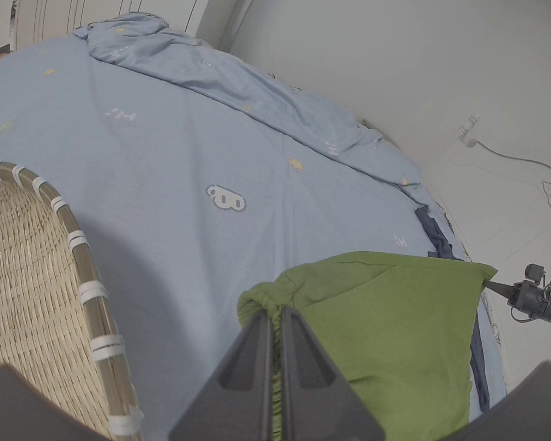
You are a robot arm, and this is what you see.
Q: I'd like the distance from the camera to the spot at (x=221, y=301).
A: About 17 cm from the camera.
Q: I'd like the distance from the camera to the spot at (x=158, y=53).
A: About 35 cm from the camera.
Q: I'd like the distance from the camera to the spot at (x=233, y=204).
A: About 24 cm from the camera.
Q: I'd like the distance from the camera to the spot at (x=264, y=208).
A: About 26 cm from the camera.
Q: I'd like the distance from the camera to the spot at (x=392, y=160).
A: About 62 cm from the camera.
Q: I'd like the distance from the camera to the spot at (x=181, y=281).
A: About 16 cm from the camera.
